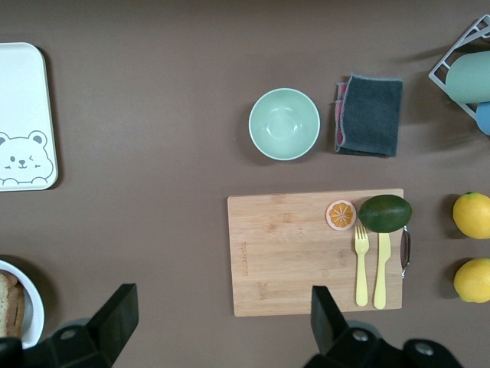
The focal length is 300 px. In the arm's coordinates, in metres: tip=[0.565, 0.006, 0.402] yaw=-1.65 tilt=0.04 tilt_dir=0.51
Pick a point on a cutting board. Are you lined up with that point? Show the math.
Cutting board: at (295, 254)
Going straight down, the gripper lands at: (243, 199)
Gap right in the picture ≈ 0.097 m
Gap up in the picture ≈ -0.105 m
Picture right, in the arm's axes = (cos(yaw), sin(yaw)) = (cos(-1.65), sin(-1.65)) = (-0.079, -0.997)
Picture up, in the arm's axes = (-sin(yaw), cos(yaw)) = (0.997, -0.079)
Move = gap right · picture right + gap up · picture up = 0.097 · (-0.079, -0.997) + (-0.105) · (0.997, -0.079) = (-0.112, -0.088) m
Goal = tip + move = (0.565, 0.006) + (-0.112, -0.088) = (0.453, -0.082) m
Distance to move = √((-0.112)² + (-0.088)²) = 0.142 m
Lined up (within 0.02 m)? 0.142 ≥ 0.02, so no
